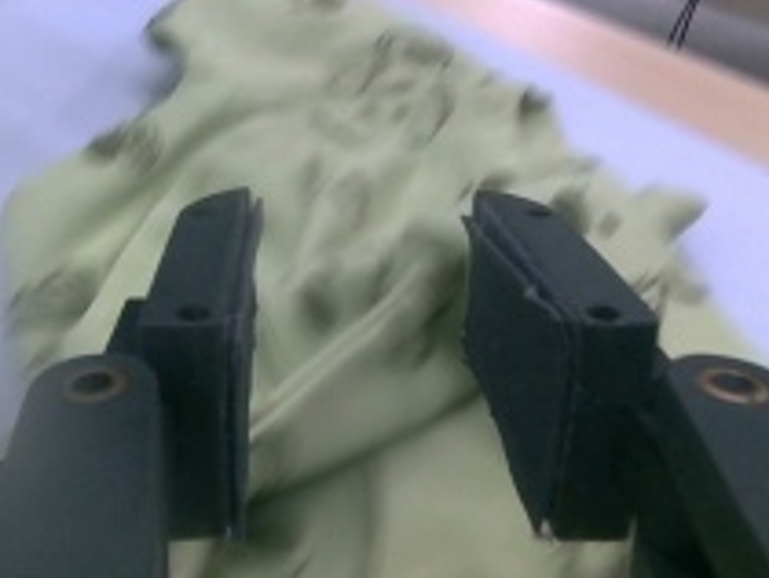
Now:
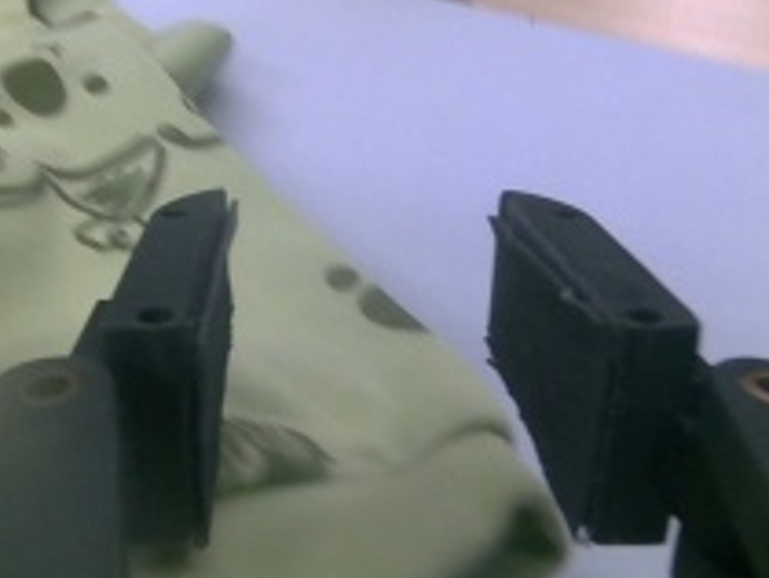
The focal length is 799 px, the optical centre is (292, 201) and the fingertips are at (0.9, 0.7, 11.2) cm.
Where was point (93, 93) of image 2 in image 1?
[602, 232]
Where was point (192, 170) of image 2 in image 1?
[683, 316]
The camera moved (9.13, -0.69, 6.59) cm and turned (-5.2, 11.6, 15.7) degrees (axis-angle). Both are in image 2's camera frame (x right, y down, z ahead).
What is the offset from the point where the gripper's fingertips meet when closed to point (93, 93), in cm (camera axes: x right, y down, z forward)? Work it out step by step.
Match in image 1: (602, 232)
Lens distortion: small
Without the rotation = (602, 232) rotated by (5.2, -11.6, -15.7) degrees = (417, 101)
Shift in x = 417 - 93 = 324 px
Pixels from centre = 417 - 292 = 125 px
Depth = (focal length × move right - pixels from centre × move ahead) / shift = (799 × 9.13 - 125 × 6.59) / 324 = (7294.87 - 823.75) / 324 = 6471.12 / 324 = 20.0 cm
Right of the camera = (x - centre x) × depth / focal length = (93 - 292) × 20.0 / 799 = -5.0 cm
Down from the camera = (y - centre y) × depth / focal length = (93 - 201) × 20.0 / 799 = -2.7 cm
From the fingertips = (right, down, depth) - fingertips = (-5.0, -2.7, 20.0) - (0.9, 0.7, 11.2) = (-5.9, -3.4, 8.8) cm
Between the fingers? no
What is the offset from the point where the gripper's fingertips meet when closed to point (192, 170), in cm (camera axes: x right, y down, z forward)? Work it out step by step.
Match in image 1: (683, 316)
Lens distortion: small
Without the rotation = (683, 316) rotated by (5.2, -11.6, -15.7) degrees = (504, 157)
Shift in x = 504 - 192 = 312 px
Pixels from centre = 504 - 292 = 212 px
Depth = (focal length × move right - pixels from centre × move ahead) / shift = (799 × 9.13 - 212 × 6.59) / 312 = (7294.87 - 1397.08) / 312 = 5897.79 / 312 = 18.9 cm
Right of the camera = (x - centre x) × depth / focal length = (192 - 292) × 18.9 / 799 = -2.4 cm
Down from the camera = (y - centre y) × depth / focal length = (170 - 201) × 18.9 / 799 = -0.7 cm
From the fingertips = (right, down, depth) - fingertips = (-2.4, -0.7, 18.9) - (0.9, 0.7, 11.2) = (-3.3, -1.4, 7.7) cm
Between the fingers? no
